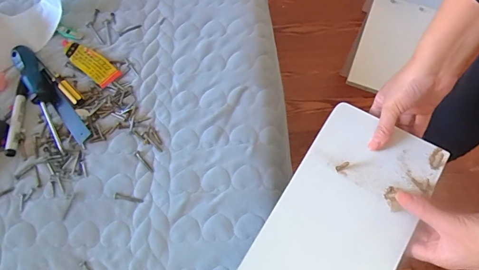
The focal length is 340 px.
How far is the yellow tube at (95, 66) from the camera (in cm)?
55.1
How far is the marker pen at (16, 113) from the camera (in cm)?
51.7
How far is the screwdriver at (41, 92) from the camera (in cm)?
52.6
